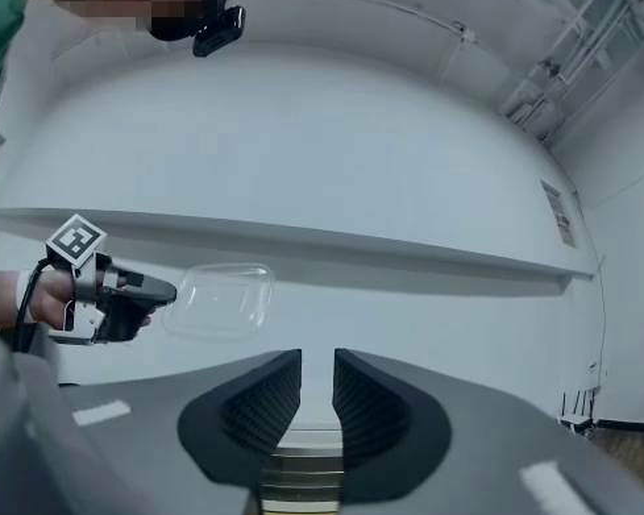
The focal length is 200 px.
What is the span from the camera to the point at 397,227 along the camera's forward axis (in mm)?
720

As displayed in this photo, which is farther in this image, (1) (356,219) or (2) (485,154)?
(2) (485,154)

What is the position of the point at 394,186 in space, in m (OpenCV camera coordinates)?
(0.300, -0.295, 0.770)

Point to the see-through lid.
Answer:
[217,302]

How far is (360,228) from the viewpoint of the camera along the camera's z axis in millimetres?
698

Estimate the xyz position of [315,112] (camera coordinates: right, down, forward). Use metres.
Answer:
(-0.032, -0.694, 0.828)

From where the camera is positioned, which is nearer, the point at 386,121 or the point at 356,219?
the point at 356,219

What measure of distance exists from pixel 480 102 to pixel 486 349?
2079mm

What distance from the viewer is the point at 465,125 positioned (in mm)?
1038

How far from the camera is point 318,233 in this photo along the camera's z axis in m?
0.72

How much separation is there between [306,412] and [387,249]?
2.349ft

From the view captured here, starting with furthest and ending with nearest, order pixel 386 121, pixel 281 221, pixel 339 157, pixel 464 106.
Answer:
pixel 464 106 → pixel 386 121 → pixel 339 157 → pixel 281 221

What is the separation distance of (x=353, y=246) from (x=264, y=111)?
75.8cm

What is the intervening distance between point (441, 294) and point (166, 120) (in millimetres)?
1598

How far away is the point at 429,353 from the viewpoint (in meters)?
0.75

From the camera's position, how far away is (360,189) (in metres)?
0.74

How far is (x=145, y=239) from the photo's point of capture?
0.76 metres

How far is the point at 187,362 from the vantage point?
2.060 feet
